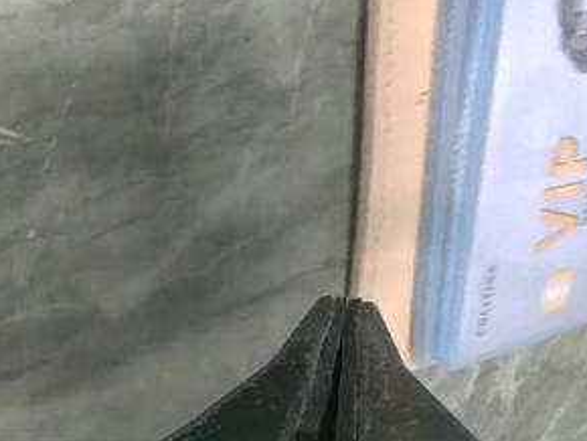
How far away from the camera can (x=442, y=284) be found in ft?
0.547

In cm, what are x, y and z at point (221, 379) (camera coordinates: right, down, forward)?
(-1.4, 3.3, 16.6)

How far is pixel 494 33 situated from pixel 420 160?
28mm

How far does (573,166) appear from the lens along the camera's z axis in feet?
0.540

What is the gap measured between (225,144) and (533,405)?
0.126 m

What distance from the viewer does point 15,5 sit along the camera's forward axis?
0.121 metres

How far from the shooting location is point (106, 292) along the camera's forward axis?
0.147 m

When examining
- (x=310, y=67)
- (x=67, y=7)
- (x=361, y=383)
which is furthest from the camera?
(x=310, y=67)

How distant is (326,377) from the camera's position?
4.05 inches

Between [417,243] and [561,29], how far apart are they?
0.052 m

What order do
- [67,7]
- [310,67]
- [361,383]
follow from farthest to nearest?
1. [310,67]
2. [67,7]
3. [361,383]

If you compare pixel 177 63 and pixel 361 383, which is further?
pixel 177 63

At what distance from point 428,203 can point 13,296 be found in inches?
3.10

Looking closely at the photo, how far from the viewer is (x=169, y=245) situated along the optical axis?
0.148m

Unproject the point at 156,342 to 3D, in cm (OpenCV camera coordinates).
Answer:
(-2.6, 2.3, 15.6)

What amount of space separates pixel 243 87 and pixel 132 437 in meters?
0.074

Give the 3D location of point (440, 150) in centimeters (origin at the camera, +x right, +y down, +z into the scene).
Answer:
(2.9, -1.4, 15.3)

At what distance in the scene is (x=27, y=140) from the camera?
0.426 feet

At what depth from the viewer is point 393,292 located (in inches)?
6.65

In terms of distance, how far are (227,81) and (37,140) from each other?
1.28 inches

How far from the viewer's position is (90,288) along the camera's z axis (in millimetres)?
145

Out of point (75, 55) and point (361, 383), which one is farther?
point (75, 55)
